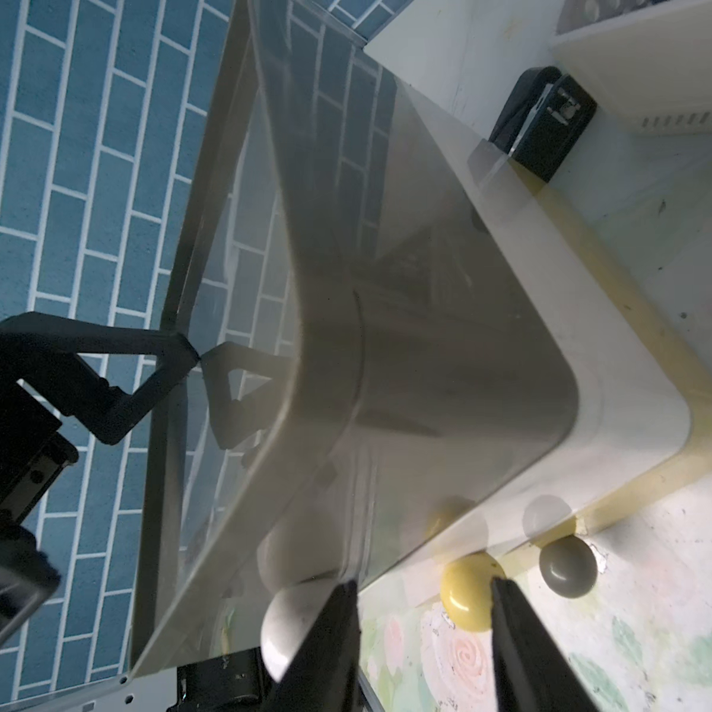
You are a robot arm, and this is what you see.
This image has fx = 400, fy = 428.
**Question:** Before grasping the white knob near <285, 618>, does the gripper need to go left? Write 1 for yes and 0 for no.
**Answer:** 1

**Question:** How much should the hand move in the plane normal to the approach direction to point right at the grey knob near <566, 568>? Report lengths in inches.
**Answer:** Right: 3.0 inches / down: 3.4 inches.

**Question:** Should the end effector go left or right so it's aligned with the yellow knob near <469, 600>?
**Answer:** Right.

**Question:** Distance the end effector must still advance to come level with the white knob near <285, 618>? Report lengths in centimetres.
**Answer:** 1.0 centimetres.

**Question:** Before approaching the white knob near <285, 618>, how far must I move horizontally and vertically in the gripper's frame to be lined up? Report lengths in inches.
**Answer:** Left: 1.5 inches / down: 0.9 inches.

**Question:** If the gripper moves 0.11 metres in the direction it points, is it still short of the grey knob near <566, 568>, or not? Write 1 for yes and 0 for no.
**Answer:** 0

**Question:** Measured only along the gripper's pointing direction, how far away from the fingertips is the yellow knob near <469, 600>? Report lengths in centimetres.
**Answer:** 4.1 centimetres.

